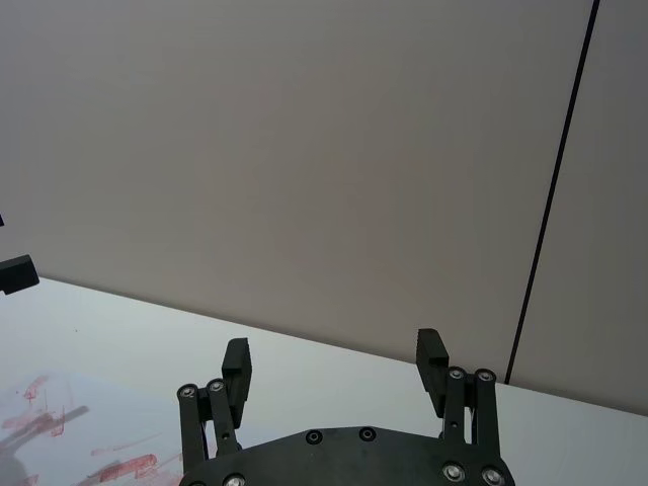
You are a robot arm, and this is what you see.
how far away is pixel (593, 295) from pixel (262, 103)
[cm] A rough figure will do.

About 40 centimetres.

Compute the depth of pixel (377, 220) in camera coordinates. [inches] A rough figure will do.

17 inches from the camera.

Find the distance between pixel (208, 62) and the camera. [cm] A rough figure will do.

Maybe 43 centimetres.

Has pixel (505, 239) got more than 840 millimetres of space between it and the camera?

No

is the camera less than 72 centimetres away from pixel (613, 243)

Yes

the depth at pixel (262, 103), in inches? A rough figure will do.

Roughly 17 inches from the viewpoint.

